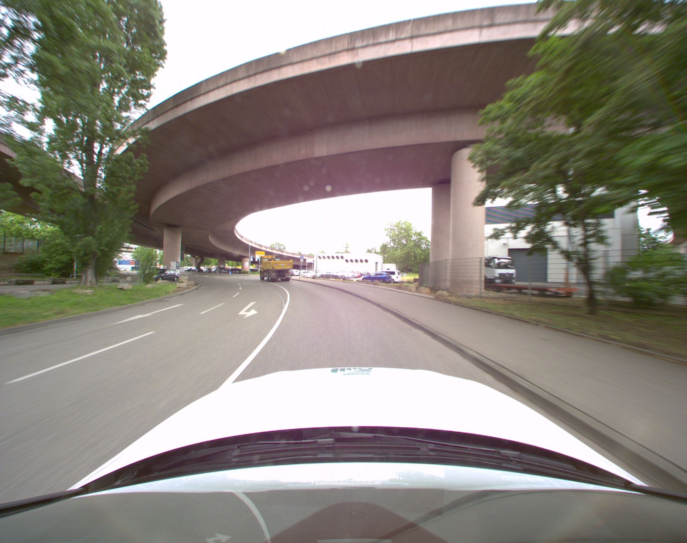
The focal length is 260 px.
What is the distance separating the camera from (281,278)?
31.0 metres

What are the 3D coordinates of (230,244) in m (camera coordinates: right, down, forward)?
(-28.27, -5.97, 61.78)

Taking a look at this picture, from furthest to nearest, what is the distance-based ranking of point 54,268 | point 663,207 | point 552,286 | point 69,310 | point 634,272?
point 54,268, point 552,286, point 69,310, point 634,272, point 663,207

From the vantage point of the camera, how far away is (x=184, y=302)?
12.9 meters

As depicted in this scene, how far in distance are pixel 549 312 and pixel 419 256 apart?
72.0 m

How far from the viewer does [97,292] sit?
44.2 ft

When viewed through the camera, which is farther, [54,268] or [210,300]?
[54,268]

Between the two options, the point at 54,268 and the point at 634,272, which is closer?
the point at 634,272

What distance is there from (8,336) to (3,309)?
135 inches

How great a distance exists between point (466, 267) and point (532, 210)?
706 cm

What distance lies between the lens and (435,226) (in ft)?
69.2

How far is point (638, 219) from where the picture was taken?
4.27 metres

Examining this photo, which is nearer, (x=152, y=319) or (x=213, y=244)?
(x=152, y=319)

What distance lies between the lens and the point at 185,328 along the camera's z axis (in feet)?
22.6

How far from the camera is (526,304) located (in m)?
10.2

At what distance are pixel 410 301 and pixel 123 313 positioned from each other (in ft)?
37.0

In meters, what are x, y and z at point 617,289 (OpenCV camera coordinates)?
(10.05, 0.73, 9.58)

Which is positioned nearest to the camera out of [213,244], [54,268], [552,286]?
[552,286]

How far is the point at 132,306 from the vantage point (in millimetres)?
11653

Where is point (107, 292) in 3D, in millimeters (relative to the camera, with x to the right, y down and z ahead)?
(-13032, 1172, 13911)

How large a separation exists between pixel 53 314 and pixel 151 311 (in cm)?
254

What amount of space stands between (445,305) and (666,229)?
6.16m

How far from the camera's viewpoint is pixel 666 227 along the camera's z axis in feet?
12.9
